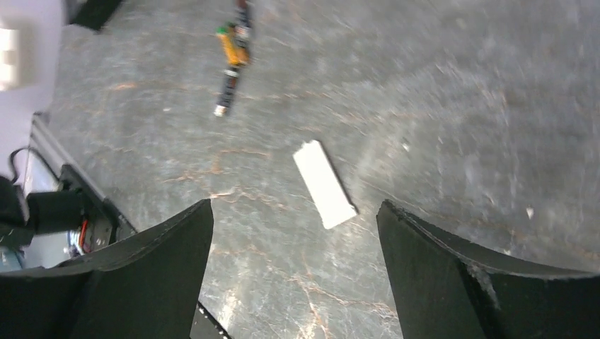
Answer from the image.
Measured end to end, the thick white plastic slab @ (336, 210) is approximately 2.6in.
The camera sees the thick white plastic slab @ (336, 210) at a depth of 8.6in.
